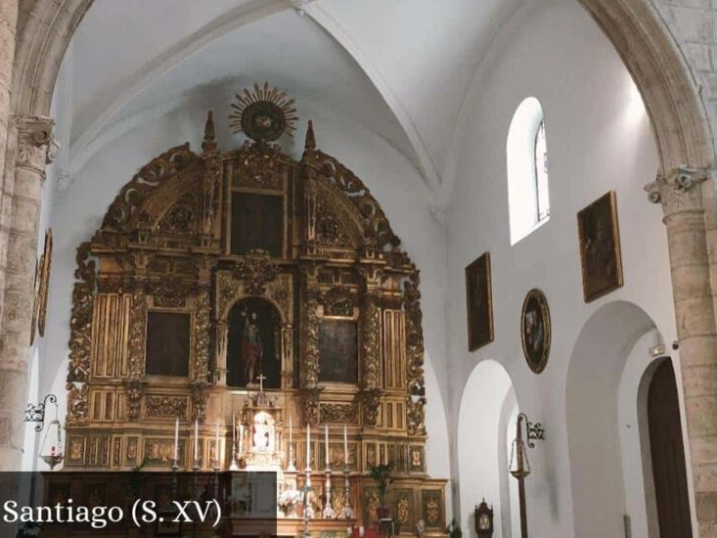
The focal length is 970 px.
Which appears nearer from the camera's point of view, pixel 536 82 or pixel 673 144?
pixel 673 144

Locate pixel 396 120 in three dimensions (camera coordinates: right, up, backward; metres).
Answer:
(0.64, 2.49, -16.37)

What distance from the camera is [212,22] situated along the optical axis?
14542 mm

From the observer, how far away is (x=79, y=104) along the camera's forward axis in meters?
14.7

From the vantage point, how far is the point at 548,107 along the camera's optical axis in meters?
13.3

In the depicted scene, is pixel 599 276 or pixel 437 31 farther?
pixel 437 31

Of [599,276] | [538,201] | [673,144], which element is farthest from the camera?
[538,201]

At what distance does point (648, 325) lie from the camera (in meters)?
11.9

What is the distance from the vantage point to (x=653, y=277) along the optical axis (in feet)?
34.9

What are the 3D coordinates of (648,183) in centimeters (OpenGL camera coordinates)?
(310, 92, -1057)

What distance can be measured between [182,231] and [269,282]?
163 cm

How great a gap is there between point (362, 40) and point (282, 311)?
447 centimetres

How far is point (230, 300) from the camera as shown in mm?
15430

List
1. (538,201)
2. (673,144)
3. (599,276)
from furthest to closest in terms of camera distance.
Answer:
(538,201)
(599,276)
(673,144)

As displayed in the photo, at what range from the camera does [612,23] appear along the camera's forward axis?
9.66m

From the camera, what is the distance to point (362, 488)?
49.0 ft

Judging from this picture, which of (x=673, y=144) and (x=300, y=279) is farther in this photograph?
(x=300, y=279)

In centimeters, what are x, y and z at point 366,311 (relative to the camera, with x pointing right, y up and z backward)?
(12, -69, -1585)

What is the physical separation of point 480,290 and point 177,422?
5043mm

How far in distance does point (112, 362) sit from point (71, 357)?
0.60m

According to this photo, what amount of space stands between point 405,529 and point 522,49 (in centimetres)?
740

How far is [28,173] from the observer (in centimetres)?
732

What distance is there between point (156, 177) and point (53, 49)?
817 cm
